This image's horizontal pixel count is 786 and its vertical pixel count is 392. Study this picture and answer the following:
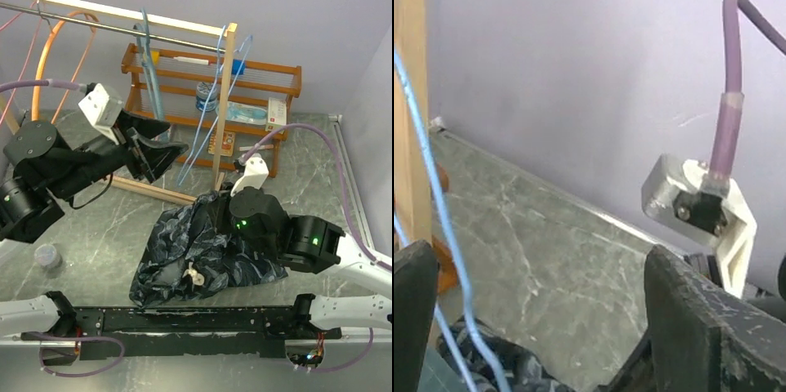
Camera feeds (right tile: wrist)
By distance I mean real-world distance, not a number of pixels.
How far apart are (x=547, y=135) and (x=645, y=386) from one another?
0.698 metres

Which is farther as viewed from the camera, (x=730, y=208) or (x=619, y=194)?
(x=619, y=194)

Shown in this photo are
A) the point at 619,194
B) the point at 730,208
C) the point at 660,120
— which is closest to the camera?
the point at 730,208

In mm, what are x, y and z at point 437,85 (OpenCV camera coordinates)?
(-289, -208, 1008)

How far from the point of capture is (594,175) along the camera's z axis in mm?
939

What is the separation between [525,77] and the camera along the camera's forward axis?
0.899 m

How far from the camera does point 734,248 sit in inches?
9.90

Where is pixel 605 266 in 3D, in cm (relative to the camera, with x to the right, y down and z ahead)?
(2.2, 10.7, 82.2)

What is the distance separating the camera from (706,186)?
24.4 centimetres

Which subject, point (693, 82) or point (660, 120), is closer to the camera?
point (693, 82)

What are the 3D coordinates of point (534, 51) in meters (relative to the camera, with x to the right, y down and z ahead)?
(-0.090, -0.232, 0.861)

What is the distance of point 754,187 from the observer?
807mm

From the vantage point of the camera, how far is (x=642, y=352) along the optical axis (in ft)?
0.983

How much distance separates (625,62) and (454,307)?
1.389 feet

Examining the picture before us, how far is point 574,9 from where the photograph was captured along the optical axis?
0.791m

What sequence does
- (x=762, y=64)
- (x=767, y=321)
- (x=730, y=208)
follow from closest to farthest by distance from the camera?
(x=767, y=321)
(x=730, y=208)
(x=762, y=64)

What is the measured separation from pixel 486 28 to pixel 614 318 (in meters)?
0.507

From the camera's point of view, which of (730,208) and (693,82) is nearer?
(730,208)

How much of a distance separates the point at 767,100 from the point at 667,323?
666 millimetres

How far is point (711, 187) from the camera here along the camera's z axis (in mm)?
244

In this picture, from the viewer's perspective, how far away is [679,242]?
89.9 centimetres

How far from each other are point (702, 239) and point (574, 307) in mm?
520

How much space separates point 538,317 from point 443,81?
1.646 ft
